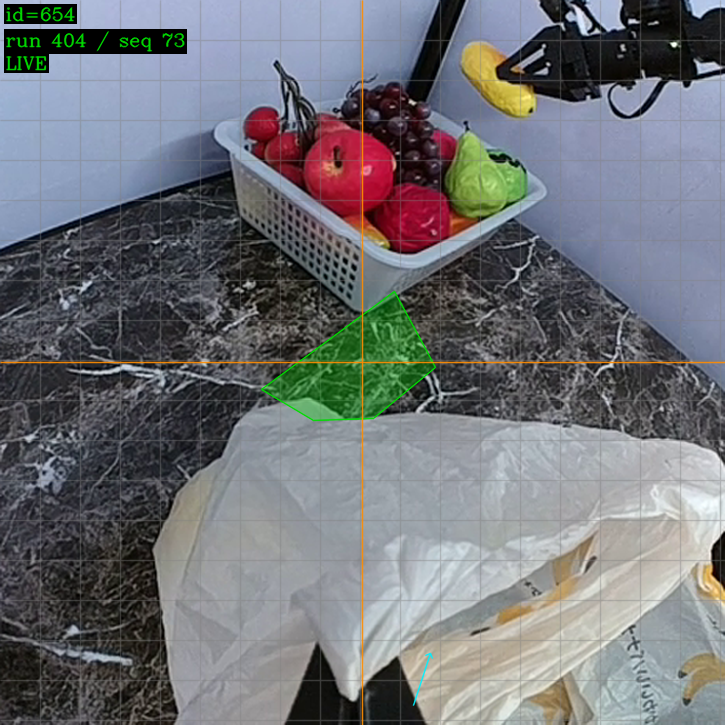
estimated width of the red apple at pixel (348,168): 7.5 cm
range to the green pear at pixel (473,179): 50.5 cm
